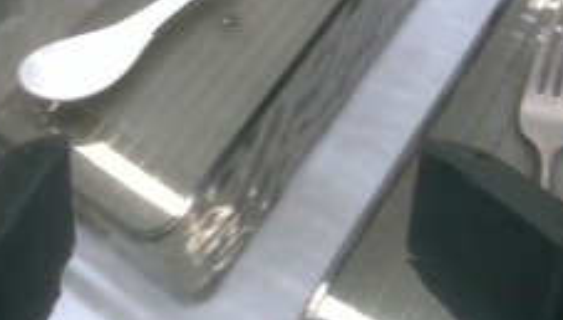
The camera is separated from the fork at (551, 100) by 25.2 centimeters.
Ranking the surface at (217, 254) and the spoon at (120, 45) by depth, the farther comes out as the spoon at (120, 45).
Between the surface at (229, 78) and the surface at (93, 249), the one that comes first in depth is the surface at (93, 249).
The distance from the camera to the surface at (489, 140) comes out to 24.4 centimeters.
